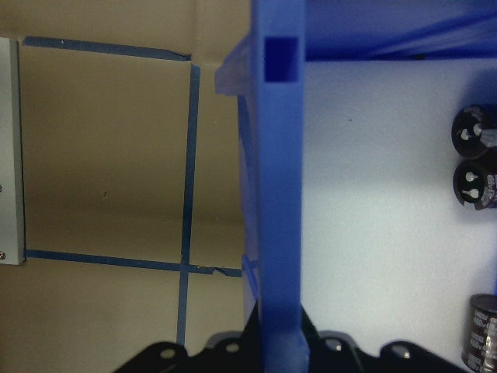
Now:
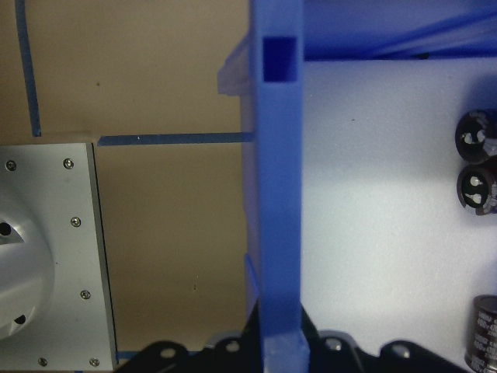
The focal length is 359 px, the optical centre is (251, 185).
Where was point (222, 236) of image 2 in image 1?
[135, 148]
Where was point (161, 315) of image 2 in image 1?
[70, 218]
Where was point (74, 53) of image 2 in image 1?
out of view
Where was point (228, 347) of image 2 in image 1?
on the gripper
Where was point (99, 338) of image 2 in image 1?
[8, 233]
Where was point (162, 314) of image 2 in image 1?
[72, 217]
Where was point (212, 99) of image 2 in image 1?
[136, 13]
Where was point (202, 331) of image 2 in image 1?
[108, 238]
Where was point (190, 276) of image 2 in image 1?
[102, 183]
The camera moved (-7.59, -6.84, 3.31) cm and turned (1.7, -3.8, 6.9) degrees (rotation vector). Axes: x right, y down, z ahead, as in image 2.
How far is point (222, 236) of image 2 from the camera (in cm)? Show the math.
Same point in image 1: (135, 148)
Lens distortion: small
With the camera's turn undone = (135, 148) rotated by (-1.7, 3.8, -6.9) degrees = (158, 172)
Disparity in x = 158 - 222 = -64 px
Pixels from centre = 158 - 251 = -93 px
Depth = (focal length * move right - pixels from centre * move ahead) / disparity = (359 * (-7.59) - (-93) * 3.31) / (-64) = (-2724.81 - (-307.83)) / (-64) = -2416.98 / (-64) = 37.8 cm
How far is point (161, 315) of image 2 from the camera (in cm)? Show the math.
Same point in image 1: (70, 218)
Lens distortion: small
With the camera's turn undone = (70, 218) rotated by (-1.7, 3.8, -6.9) degrees = (104, 247)
Disparity in y = 247 - 315 = -68 px
Pixels from centre = 247 - 185 = 62 px
Depth = (focal length * move down - pixels from centre * move ahead) / disparity = (359 * (-6.84) - 62 * 3.31) / (-68) = (-2455.56 - 205.22) / (-68) = -2660.78 / (-68) = 39.1 cm
